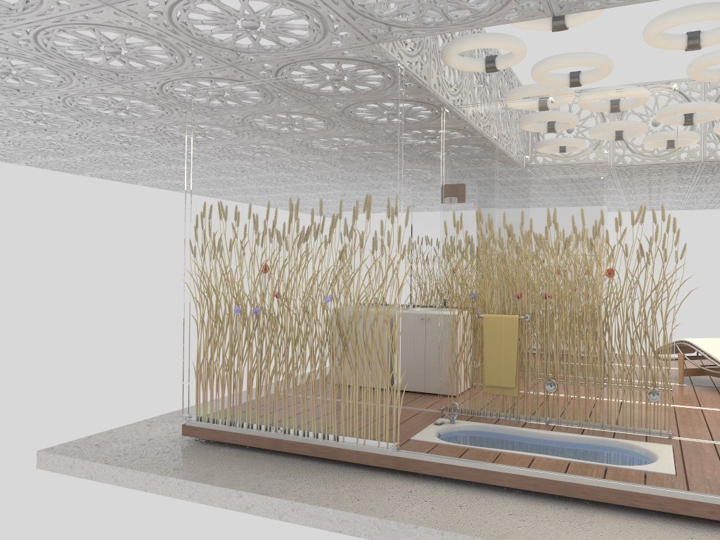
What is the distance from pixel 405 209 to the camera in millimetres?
6775

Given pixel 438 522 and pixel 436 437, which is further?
pixel 436 437

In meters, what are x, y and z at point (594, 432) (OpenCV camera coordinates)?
(1.78, 1.23, 4.72)

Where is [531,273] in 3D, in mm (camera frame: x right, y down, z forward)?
(1374, 31, 5003)

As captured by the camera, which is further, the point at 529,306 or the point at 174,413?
the point at 174,413

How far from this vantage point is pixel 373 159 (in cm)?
423

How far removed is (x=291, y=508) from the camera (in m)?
3.70

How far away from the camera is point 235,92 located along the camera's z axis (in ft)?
15.4

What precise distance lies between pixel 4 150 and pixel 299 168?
20.7 ft

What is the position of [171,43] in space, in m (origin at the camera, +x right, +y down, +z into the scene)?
(-1.34, -1.60, 4.41)

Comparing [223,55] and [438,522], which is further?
[223,55]

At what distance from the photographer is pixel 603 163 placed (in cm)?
477

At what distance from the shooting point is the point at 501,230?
510 cm

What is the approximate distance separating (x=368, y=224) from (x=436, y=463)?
163cm

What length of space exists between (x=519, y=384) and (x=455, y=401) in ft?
1.84

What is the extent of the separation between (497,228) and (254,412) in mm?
2413

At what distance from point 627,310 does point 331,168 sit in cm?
246

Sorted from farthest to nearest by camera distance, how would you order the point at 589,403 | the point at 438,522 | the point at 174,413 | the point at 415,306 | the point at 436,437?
the point at 415,306 → the point at 174,413 → the point at 589,403 → the point at 436,437 → the point at 438,522

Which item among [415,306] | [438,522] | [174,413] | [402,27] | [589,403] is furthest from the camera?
[415,306]

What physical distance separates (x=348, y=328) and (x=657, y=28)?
3158 mm

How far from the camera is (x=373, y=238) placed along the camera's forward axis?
422 centimetres

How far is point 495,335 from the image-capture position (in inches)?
198

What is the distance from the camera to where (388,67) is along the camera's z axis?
4.18m
